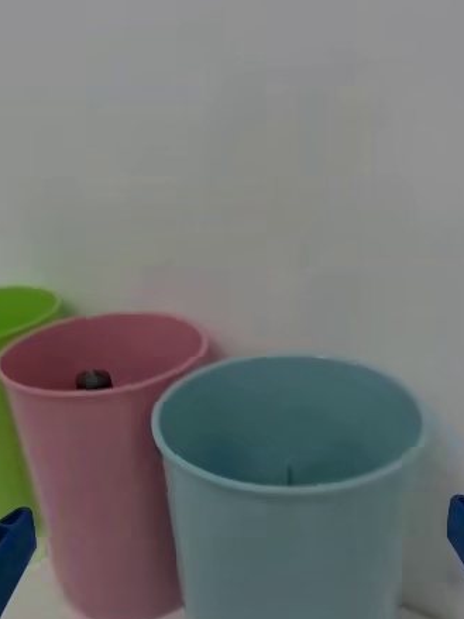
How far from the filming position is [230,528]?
0.899ft

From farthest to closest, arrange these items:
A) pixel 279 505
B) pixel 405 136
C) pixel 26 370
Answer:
pixel 26 370
pixel 405 136
pixel 279 505

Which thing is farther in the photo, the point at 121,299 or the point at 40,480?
the point at 121,299

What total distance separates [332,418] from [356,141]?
0.599 ft

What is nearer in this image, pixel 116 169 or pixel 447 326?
pixel 447 326

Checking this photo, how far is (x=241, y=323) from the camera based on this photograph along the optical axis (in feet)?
1.477

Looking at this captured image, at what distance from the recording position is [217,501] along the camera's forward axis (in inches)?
10.65

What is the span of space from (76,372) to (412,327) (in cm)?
28.4

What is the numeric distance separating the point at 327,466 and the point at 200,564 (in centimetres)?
12.8

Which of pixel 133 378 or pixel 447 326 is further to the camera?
pixel 133 378

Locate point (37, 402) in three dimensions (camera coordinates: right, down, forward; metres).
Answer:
(-0.128, 0.062, 0.363)

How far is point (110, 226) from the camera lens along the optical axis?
0.509 m

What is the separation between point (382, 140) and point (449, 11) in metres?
0.073

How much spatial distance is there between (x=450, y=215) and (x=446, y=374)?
0.103 meters

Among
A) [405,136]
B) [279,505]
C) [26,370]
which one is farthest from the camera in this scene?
[26,370]

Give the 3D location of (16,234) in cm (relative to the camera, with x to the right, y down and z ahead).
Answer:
(-22.8, -7.8, 59.7)

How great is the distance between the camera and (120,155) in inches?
18.82

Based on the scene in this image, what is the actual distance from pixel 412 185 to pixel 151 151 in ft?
0.701

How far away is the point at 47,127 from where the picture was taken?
52.2 centimetres

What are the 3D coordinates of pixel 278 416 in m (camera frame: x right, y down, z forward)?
(0.033, 0.077, 0.394)

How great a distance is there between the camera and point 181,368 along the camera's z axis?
0.380 m

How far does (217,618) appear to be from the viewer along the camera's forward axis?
0.309 metres

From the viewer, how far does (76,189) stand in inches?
20.56
